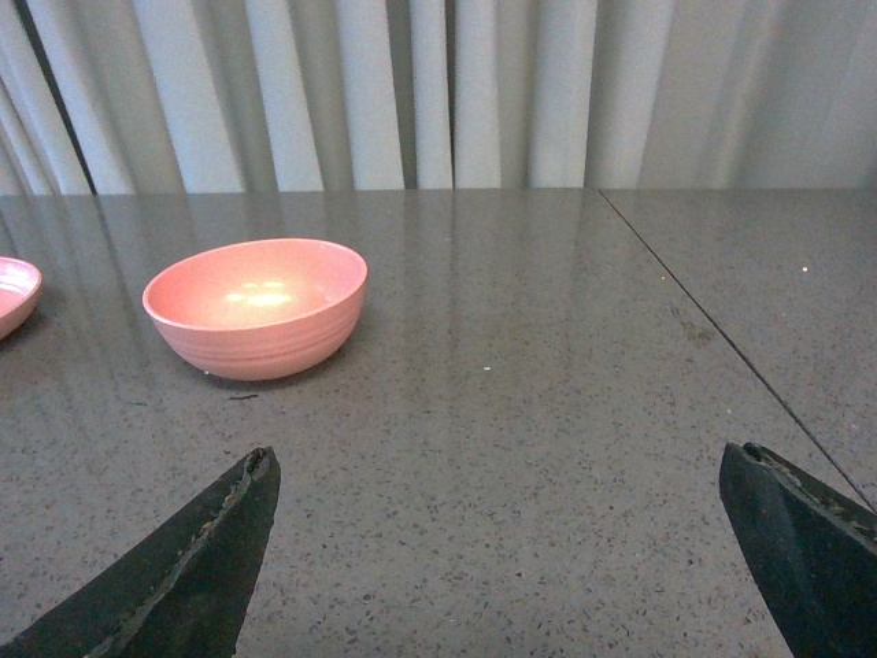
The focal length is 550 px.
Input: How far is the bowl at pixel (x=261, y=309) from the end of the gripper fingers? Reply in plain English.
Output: The bowl at pixel (x=261, y=309) is located 33.0 centimeters from the end effector's fingertips.
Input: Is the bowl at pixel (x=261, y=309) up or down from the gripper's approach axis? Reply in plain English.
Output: In the gripper frame, the vertical direction toward the bowl at pixel (x=261, y=309) is down.
